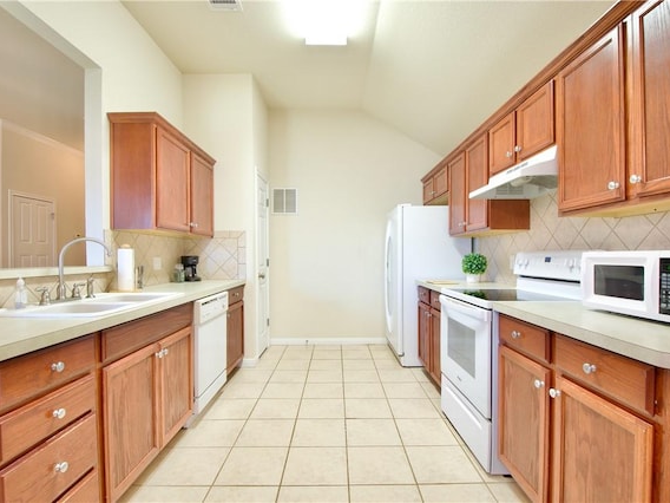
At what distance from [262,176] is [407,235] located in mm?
1732

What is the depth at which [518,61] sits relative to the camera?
207 cm

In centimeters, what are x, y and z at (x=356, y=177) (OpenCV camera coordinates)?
(28, -93, 401)

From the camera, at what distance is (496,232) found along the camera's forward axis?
2.53 m

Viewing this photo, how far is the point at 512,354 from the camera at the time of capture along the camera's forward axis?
149 centimetres

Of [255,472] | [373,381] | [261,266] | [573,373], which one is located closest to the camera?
[573,373]

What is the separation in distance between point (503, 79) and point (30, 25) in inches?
114

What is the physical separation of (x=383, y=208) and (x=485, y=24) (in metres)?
2.22

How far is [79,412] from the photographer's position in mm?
1142

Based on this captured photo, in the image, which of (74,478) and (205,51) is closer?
(74,478)

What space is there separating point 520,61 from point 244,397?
3.13 meters

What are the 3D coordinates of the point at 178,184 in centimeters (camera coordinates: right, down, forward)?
(-123, -53, 252)

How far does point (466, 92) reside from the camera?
103 inches

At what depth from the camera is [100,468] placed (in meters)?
1.25

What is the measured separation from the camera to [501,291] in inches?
84.5

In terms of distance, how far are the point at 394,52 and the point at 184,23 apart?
5.60ft

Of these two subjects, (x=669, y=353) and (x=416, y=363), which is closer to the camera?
(x=669, y=353)

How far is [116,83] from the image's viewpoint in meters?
2.23

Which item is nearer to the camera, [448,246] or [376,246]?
[448,246]

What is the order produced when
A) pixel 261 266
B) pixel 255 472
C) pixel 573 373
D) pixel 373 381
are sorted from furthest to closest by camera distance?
1. pixel 261 266
2. pixel 373 381
3. pixel 255 472
4. pixel 573 373

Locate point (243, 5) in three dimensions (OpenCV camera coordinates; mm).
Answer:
(-670, -1807, 2336)

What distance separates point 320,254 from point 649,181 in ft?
10.4

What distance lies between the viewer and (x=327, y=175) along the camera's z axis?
401 cm
